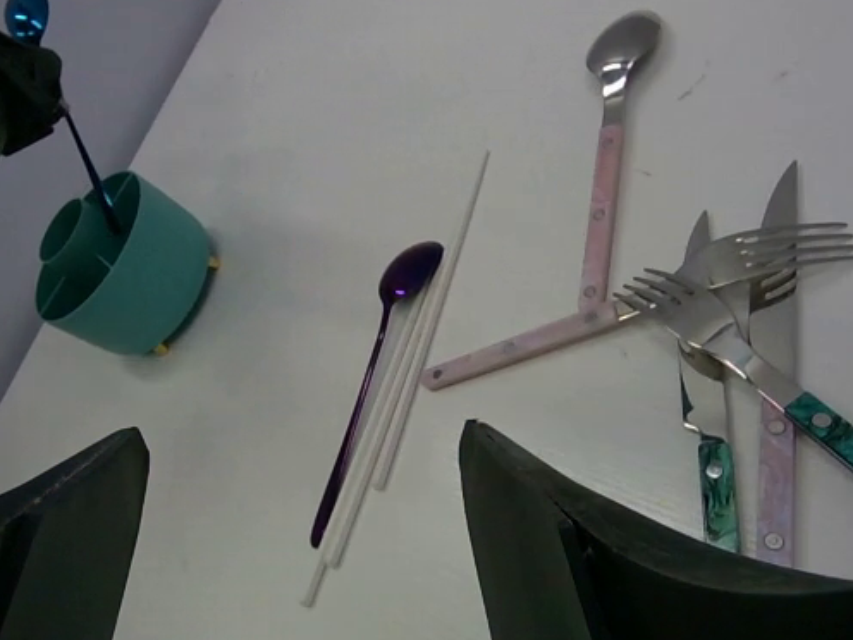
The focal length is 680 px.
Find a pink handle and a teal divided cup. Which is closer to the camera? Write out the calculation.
Pink handle: at (547, 338), depth ≈ 35.5 cm
Teal divided cup: at (122, 289), depth ≈ 53.0 cm
Compare the depths: 35.5 < 53.0
Answer: pink handle
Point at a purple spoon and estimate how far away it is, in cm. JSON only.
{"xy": [410, 272], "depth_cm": 43.1}
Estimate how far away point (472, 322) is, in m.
0.399
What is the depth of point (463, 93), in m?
0.491
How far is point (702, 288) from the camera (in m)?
0.305
